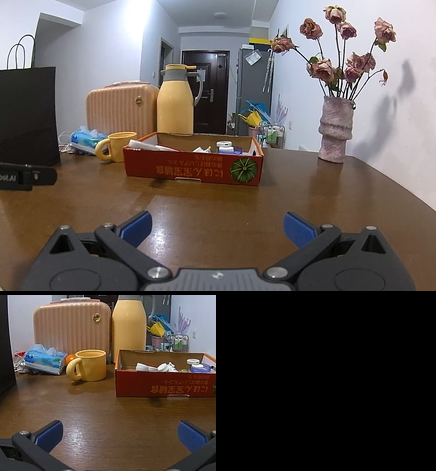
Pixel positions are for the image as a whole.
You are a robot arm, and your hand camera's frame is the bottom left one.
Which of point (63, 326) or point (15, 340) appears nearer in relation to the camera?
point (63, 326)

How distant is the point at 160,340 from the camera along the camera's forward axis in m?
2.665

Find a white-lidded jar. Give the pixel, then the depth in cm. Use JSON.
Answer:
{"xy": [192, 362], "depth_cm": 50.3}

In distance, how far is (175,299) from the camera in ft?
8.463

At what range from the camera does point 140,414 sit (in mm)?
378

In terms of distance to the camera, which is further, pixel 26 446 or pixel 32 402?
pixel 32 402

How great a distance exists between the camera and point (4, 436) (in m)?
0.302

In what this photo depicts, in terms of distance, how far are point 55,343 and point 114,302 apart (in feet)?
14.480

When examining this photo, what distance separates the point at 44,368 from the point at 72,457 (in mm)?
394

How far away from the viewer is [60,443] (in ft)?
0.972

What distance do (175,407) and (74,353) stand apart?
442mm

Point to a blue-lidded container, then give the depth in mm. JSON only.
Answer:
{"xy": [202, 367], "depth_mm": 482}

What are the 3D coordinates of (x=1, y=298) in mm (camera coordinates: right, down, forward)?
(-308, -233, 407)

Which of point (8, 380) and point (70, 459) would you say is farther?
point (8, 380)

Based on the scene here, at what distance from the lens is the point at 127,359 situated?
0.642 m

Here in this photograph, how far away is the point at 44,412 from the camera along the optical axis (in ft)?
1.267

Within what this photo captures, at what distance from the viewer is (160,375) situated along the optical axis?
16.46 inches

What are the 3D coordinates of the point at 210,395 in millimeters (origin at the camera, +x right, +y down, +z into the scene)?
(275, 35, 432)

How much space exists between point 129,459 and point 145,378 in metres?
0.215
